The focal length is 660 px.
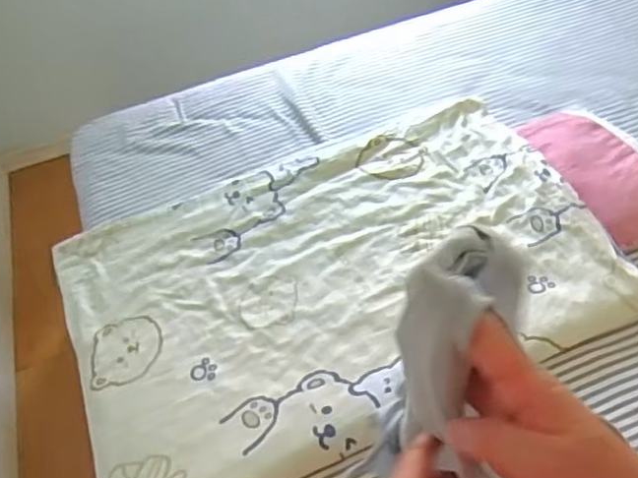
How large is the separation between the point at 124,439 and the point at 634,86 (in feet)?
4.31

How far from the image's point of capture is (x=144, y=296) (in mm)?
1284

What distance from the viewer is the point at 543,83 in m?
1.56

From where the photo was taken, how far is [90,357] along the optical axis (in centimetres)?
122.6

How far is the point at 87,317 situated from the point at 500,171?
84.0 centimetres

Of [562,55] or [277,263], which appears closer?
[277,263]

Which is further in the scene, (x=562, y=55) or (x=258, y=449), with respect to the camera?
(x=562, y=55)

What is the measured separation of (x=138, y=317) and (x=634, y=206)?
94.4cm

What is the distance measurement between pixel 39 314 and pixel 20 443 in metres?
0.41

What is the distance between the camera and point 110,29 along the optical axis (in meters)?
2.30

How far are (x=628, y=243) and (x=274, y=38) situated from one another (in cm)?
161.6

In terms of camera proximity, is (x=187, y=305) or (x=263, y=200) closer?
(x=187, y=305)

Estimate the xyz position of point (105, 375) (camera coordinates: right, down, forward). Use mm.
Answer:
(-366, 238, 1181)

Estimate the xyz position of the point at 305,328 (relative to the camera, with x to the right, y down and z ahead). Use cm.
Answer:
(-2.1, 15.7, 115.2)

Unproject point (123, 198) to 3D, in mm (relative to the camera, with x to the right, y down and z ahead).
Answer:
(-444, -92, 1582)

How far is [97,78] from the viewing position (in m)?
2.34

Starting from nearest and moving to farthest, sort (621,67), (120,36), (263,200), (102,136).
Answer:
(263,200) → (621,67) → (102,136) → (120,36)

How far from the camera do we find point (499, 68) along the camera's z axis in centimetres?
162.4

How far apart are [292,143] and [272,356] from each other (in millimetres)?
599

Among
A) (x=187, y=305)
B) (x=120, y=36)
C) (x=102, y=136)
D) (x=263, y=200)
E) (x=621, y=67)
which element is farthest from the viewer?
(x=120, y=36)

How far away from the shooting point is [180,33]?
231.7cm

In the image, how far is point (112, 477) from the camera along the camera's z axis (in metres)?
1.05

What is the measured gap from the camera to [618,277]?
3.533 feet
